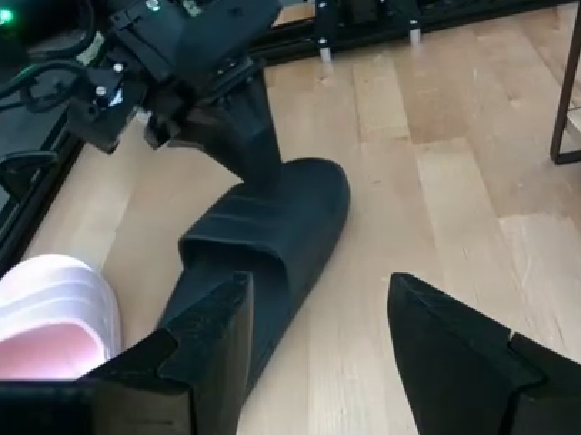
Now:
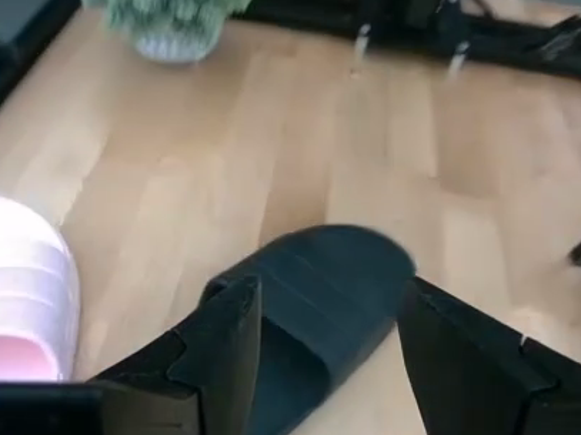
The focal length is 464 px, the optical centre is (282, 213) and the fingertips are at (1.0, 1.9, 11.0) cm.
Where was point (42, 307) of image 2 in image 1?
[81, 306]
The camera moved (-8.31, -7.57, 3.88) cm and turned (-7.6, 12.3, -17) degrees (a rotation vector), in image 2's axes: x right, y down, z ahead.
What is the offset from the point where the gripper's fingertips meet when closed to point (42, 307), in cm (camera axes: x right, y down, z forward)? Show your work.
Same point in image 1: (81, 306)
Lens distortion: small
With the camera's turn undone = (81, 306) rotated by (7.6, -12.3, 17) degrees = (-60, 166)
Parallax in y = 166 - 307 = -141 px
Pixels from centre = 166 - 213 = -47 px
Depth = (focal length * move down - pixels from centre * move ahead) / parallax = (464 * (-7.57) - (-47) * 3.88) / (-141) = (-3512.48 - (-182.36)) / (-141) = -3330.12 / (-141) = 23.6 cm
Right of the camera ≈ -12.4 cm
Down from the camera ≈ 4.8 cm
From the fingertips = (right, down, depth) - fingertips = (-12.4, 4.8, 23.6) - (1.0, 1.9, 11.0) = (-13.4, 2.9, 12.6) cm
Between the fingers? no
